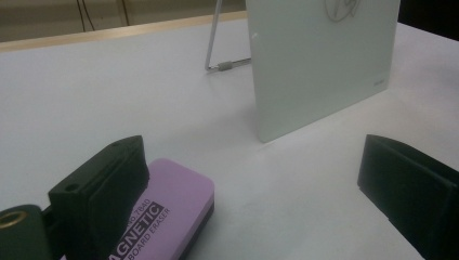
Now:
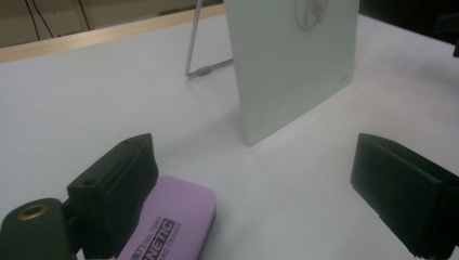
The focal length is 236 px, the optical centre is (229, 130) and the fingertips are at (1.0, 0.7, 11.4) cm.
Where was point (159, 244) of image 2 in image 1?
[141, 228]
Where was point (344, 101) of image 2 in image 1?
[376, 106]
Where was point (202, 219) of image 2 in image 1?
[194, 207]
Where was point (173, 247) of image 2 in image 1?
[156, 234]
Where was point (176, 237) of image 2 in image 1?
[162, 224]
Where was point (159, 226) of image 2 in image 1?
[145, 210]
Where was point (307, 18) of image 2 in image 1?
[338, 9]
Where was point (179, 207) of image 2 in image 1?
[172, 192]
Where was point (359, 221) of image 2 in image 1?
[374, 229]
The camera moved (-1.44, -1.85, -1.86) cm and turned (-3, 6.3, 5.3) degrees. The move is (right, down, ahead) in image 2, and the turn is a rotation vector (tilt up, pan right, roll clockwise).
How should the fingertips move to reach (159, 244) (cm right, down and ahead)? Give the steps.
In image 1: (141, 228)
Lens distortion: small
Without the rotation = (141, 228) rotated by (3, -6.3, -5.3) degrees = (122, 227)
Parallax in x = 122 − 159 = -37 px
Pixels from centre = 122 − 229 = -107 px
Depth = (focal length × move right − pixels from centre × move ahead) ÷ parallax = (236 × (-1.44) − (-107) × (-1.86)) ÷ (-37) = (-339.84 − 199.02) ÷ (-37) = -538.86 ÷ (-37) = 14.6 cm
Right of the camera = (x − centre x) × depth ÷ focal length = (159 − 229) × 14.6 ÷ 236 = -4.3 cm
Down from the camera = (y − centre y) × depth ÷ focal length = (244 − 130) × 14.6 ÷ 236 = 7.1 cm
From the fingertips = (right, down, depth) − fingertips = (-4.3, 7.1, 14.6) − (1.0, 0.7, 11.4) = (-5.3, 6.4, 3.2) cm
Between the fingers? no
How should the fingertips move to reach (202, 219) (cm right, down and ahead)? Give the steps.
In image 1: (194, 207)
Lens distortion: small
Without the rotation = (194, 207) rotated by (3, -6.3, -5.3) degrees = (175, 199)
Parallax in x = 175 − 202 = -27 px
Pixels from centre = 175 − 229 = -54 px
Depth = (focal length × move right − pixels from centre × move ahead) ÷ parallax = (236 × (-1.44) − (-54) × (-1.86)) ÷ (-27) = (-339.84 − 100.44) ÷ (-27) = -440.28 ÷ (-27) = 16.3 cm
Right of the camera = (x − centre x) × depth ÷ focal length = (202 − 229) × 16.3 ÷ 236 = -1.9 cm
Down from the camera = (y − centre y) × depth ÷ focal length = (219 − 130) × 16.3 ÷ 236 = 6.1 cm
From the fingertips = (right, down, depth) − fingertips = (-1.9, 6.1, 16.3) − (1.0, 0.7, 11.4) = (-2.9, 5.4, 4.9) cm
Between the fingers? no
